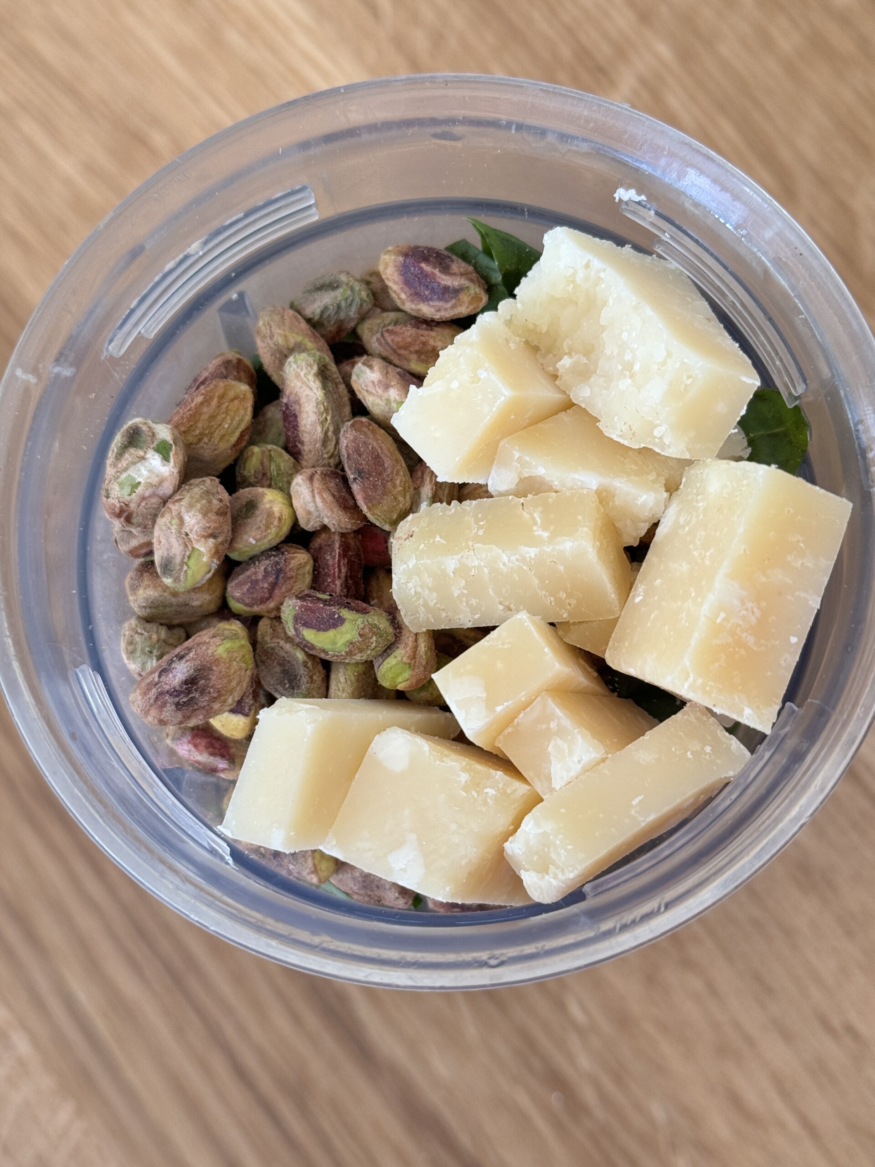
Could you tell me how long the purple-tinged pistachio seen at (196, 678) is in the real world? In centimeters, please.
About 1.9 cm
What does the hard cheese chunk seen at (730, 587) measure across? In centimeters, please.
About 2.3 cm
Does the purple-tinged pistachio seen at (196, 678) measure less than 2.3 cm from side to side?
Yes
Camera-to-basil leaf seen at (775, 431) range? In centimeters, please.
About 18.6 cm
